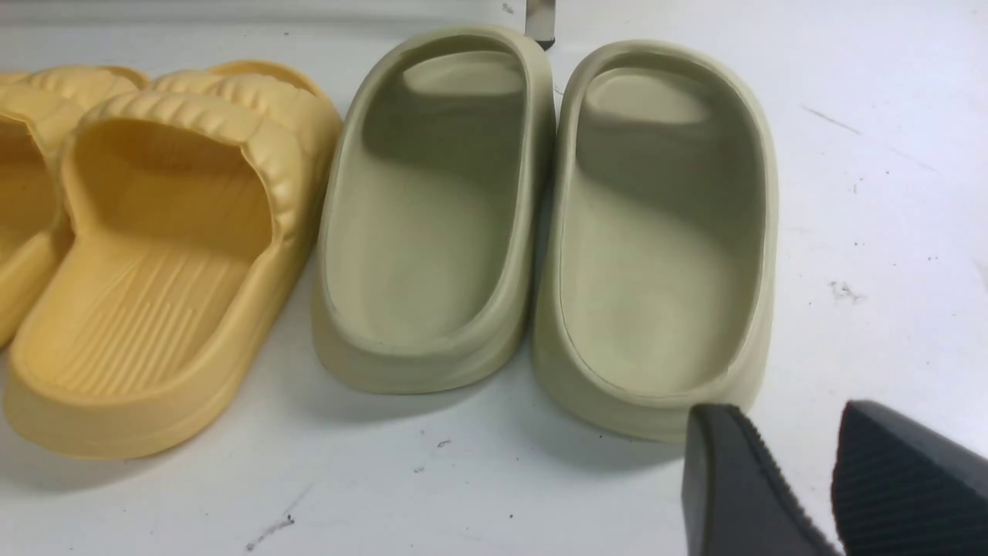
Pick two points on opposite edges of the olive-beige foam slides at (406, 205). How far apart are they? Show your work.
Real size ~ 9.1 cm
Edge pixels: (327, 193), (532, 225)
Size in pixels = sqrt((532 - 327)**2 + (225 - 193)**2) = 207 px
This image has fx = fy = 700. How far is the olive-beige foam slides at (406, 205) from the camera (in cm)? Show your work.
Depth = focal length * real size / size in pixels = 700 * 9.1 / 207 = 30.8 cm
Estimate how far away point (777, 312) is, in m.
0.310
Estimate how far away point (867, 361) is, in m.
0.289
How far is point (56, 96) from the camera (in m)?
0.330
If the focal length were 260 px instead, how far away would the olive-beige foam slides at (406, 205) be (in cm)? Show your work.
Depth = focal length * real size / size in pixels = 260 * 9.1 / 207 = 11.4 cm
